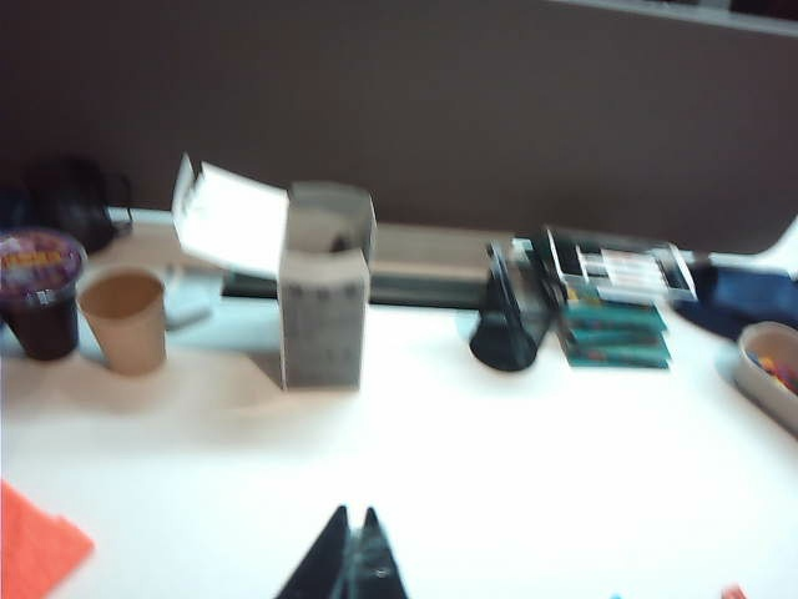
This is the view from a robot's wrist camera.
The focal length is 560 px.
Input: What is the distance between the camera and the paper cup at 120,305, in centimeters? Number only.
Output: 55.9
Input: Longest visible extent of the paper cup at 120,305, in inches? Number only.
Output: 4.1
